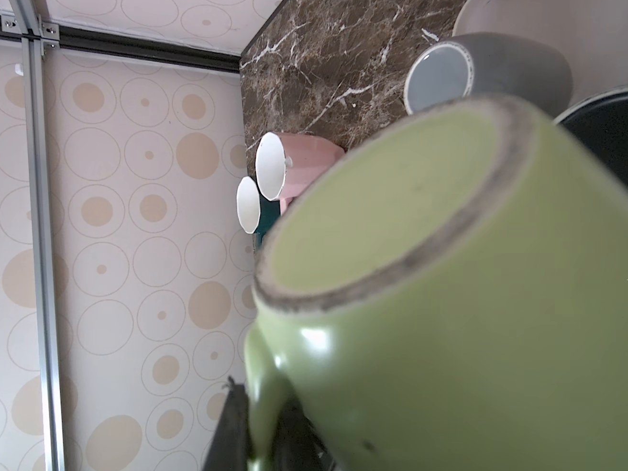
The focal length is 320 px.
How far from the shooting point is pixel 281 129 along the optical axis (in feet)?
1.950

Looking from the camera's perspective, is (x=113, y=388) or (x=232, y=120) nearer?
(x=113, y=388)

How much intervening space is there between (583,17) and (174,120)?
2.245 ft

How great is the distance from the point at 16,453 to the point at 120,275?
334 millimetres

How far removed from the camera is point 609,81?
24.8cm

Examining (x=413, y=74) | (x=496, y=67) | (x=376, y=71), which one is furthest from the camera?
(x=376, y=71)

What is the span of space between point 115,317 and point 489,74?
70.8 cm

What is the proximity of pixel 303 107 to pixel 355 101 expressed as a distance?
4.85 inches

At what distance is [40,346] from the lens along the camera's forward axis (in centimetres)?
53.1

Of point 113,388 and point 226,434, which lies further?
point 113,388

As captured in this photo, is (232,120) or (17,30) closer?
(17,30)

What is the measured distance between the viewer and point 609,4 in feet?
0.795

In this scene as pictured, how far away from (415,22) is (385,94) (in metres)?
0.075

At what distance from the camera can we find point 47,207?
53.1 centimetres

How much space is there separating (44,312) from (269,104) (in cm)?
56.4

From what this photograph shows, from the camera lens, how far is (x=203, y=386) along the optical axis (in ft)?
2.407

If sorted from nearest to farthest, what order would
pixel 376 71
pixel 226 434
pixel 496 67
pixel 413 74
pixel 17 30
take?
pixel 226 434 → pixel 496 67 → pixel 413 74 → pixel 376 71 → pixel 17 30

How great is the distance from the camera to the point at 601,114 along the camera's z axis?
17.6cm

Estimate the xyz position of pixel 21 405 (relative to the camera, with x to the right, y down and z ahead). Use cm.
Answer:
(-53.4, 29.2, 52.6)

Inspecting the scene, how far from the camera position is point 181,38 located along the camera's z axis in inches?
25.64

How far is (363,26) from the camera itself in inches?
16.32

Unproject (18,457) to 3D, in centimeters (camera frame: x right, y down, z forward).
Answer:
(-53.5, 37.7, 52.4)

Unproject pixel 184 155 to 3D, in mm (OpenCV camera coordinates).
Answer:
(-306, -176, 706)
